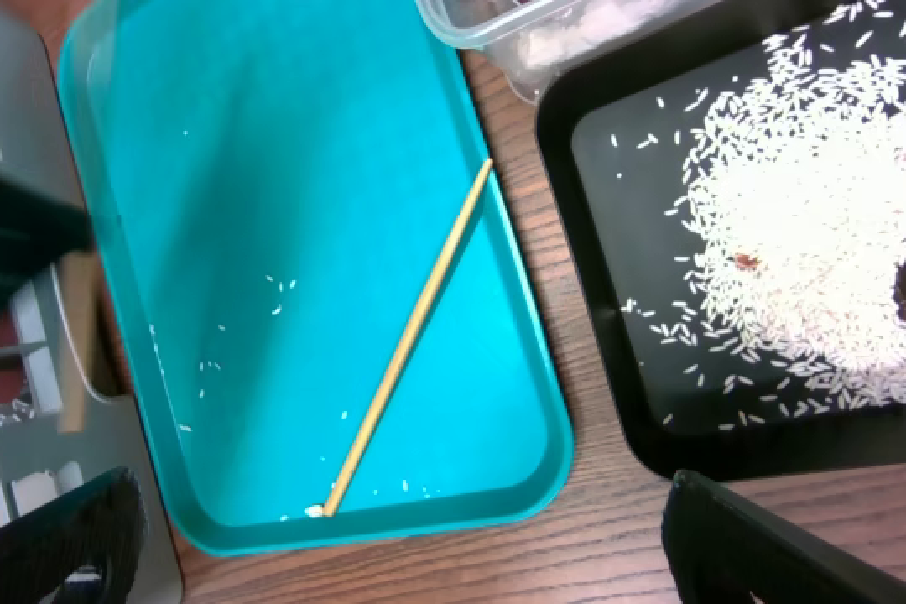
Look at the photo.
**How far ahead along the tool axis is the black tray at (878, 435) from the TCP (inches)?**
About 4.3 inches.

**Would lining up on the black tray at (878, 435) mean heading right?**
Yep.

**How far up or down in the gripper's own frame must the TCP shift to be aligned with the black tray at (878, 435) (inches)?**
Down 2.9 inches.

